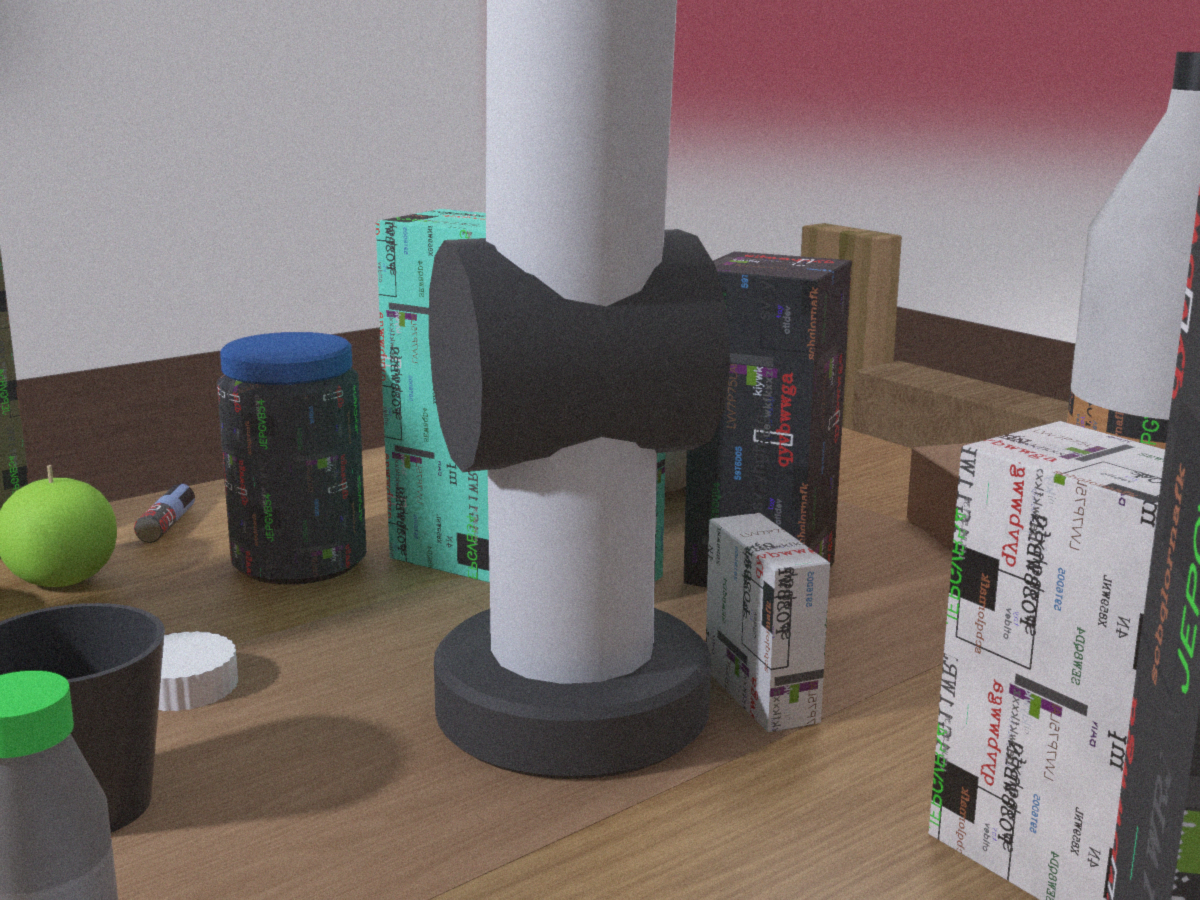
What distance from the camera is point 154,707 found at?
0.589 m

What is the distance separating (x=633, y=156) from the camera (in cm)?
57.1

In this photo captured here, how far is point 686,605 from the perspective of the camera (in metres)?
0.813

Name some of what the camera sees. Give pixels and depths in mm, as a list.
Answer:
- battery (164,513): 911 mm

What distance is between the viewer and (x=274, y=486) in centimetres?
81.5

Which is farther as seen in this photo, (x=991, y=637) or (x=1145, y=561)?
(x=991, y=637)

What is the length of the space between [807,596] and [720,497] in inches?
6.67

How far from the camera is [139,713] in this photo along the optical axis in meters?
0.577

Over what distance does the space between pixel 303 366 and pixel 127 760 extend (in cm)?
28.4

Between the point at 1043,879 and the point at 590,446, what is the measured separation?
25.0 centimetres

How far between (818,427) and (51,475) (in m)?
0.445

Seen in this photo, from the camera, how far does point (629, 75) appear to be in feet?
1.827

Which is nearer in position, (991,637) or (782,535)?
(991,637)

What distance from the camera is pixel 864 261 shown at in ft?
13.023

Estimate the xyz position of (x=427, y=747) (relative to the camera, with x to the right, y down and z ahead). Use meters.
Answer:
(-0.080, 0.138, 0.655)

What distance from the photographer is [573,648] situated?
636 millimetres

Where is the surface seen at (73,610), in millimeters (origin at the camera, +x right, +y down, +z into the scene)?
(-230, 70, 617)

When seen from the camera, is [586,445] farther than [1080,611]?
Yes
